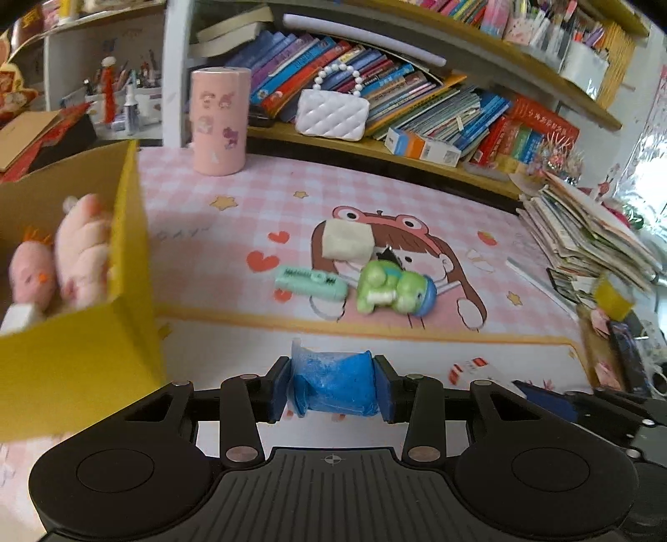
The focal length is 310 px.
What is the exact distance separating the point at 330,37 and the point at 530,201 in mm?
516

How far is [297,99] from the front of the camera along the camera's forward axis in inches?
19.99

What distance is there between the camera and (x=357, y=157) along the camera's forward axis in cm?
54.0

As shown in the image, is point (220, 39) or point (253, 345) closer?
point (253, 345)

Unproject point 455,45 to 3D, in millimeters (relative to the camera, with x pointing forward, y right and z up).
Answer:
(462, 249, 503)

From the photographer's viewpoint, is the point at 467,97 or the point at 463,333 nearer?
the point at 463,333

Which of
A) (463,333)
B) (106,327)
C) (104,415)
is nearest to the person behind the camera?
(106,327)

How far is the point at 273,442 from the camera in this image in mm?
193

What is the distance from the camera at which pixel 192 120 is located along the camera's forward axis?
37.1 cm

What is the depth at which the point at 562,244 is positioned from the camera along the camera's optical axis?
0.416m

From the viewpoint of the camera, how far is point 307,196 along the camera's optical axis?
431 millimetres

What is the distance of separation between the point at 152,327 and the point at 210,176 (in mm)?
306

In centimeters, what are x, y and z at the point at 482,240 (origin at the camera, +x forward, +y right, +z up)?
(45.9, 23.9, 7.7)

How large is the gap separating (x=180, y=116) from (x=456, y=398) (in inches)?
23.27

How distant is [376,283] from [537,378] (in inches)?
8.36

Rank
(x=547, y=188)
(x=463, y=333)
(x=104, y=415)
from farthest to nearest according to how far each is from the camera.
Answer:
(x=547, y=188)
(x=463, y=333)
(x=104, y=415)

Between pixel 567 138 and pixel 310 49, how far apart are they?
626 millimetres

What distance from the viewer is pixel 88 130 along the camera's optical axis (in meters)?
0.447

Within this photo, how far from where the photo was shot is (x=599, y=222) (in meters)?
0.359

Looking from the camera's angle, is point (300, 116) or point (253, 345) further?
point (300, 116)

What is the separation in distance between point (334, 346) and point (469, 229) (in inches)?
13.44

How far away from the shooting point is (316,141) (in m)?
0.513

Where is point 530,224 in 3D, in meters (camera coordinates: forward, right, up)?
(0.526, 0.391, 0.127)
